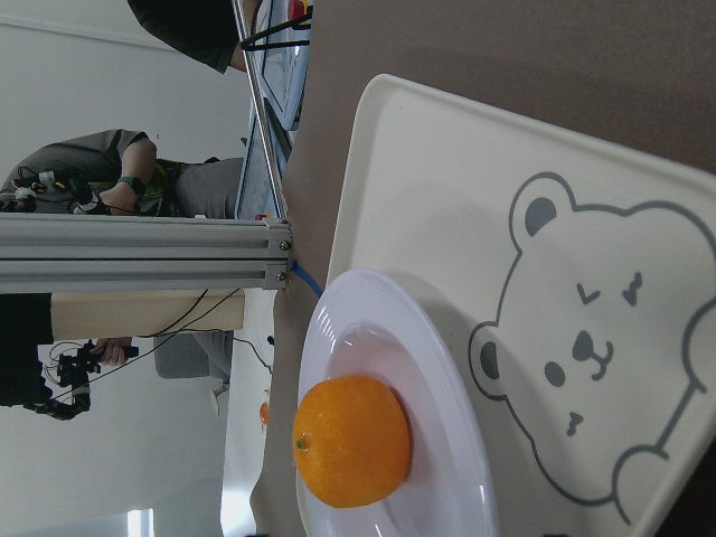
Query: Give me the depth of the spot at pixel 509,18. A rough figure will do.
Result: 23 centimetres
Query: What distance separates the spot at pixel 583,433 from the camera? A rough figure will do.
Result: 19 centimetres
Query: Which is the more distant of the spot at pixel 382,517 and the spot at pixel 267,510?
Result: the spot at pixel 267,510
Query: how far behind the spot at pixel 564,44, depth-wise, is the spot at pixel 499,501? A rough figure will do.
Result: 4 centimetres
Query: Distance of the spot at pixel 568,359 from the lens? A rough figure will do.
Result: 20 centimetres
